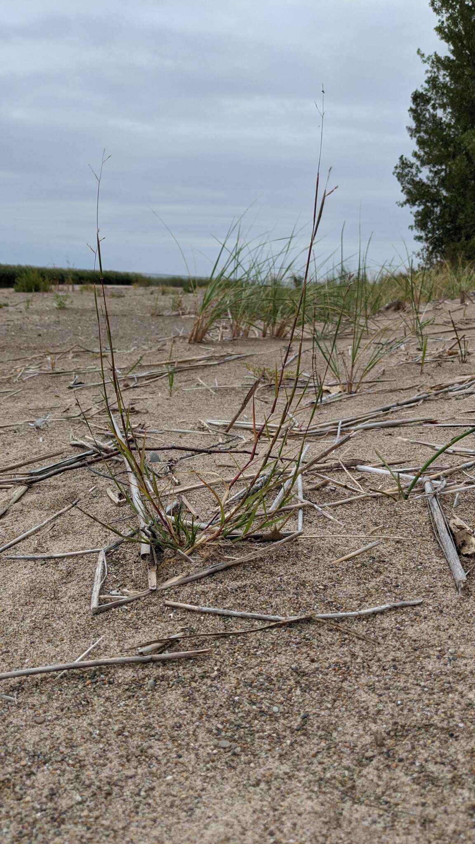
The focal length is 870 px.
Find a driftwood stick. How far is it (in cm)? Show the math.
Pixel: (288, 619)
Opposite edges: (166, 606), (420, 601)
Span in the image = √((420 − 166)² + (606 − 601)²) = 254 px
Real span ≈ 21.0 cm
Distance from the camera = focal length × real span / span in the image = 870 × 21.0 / 254 = 71.9 cm
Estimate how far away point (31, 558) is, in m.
0.839
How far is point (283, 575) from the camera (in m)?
0.771
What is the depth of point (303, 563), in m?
0.787
